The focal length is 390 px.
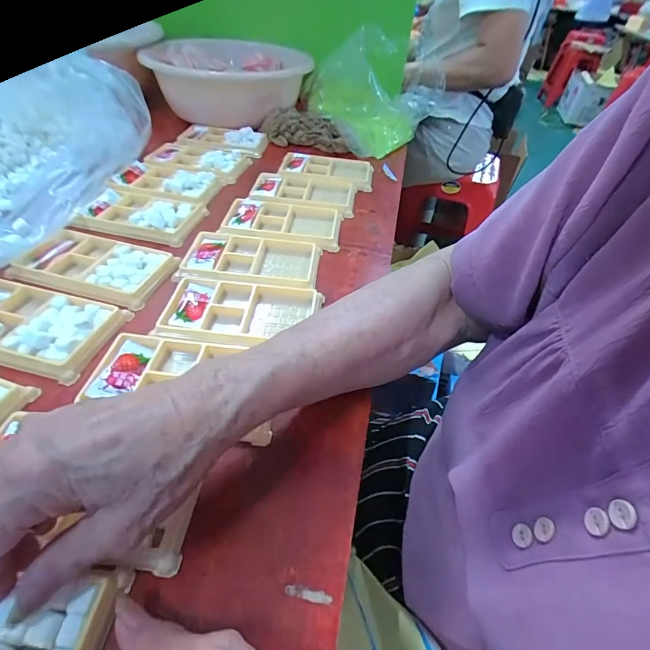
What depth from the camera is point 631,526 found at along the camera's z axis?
0.176m

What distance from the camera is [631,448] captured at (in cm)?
18.0

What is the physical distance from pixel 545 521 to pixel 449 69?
3.005 feet

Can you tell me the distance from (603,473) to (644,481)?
19 mm

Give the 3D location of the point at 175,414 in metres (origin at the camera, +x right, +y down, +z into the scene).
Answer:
(-0.069, 0.041, 0.179)

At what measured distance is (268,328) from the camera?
344 millimetres

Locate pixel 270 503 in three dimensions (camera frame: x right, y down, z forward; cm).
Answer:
(-3.3, 10.8, 23.5)

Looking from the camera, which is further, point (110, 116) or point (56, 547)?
point (110, 116)

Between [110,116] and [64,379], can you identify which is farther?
[110,116]

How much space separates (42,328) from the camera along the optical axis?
304mm

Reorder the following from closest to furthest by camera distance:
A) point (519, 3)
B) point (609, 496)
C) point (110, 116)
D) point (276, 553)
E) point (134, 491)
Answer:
1. point (134, 491)
2. point (609, 496)
3. point (276, 553)
4. point (110, 116)
5. point (519, 3)

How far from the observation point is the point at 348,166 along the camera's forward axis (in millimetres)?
582

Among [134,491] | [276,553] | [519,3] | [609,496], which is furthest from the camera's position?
[519,3]

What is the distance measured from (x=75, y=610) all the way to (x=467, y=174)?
3.962 feet

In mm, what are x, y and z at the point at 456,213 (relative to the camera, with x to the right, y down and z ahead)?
(541, -460, 1604)

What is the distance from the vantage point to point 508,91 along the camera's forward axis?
3.395 ft

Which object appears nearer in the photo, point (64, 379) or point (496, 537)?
point (496, 537)

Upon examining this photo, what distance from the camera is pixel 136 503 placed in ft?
0.543

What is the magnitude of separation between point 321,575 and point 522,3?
3.587 feet

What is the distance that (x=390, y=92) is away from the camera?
0.776 m

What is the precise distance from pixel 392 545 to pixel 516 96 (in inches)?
46.97

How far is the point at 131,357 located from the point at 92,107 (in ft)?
1.247

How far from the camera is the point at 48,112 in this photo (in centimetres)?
52.6
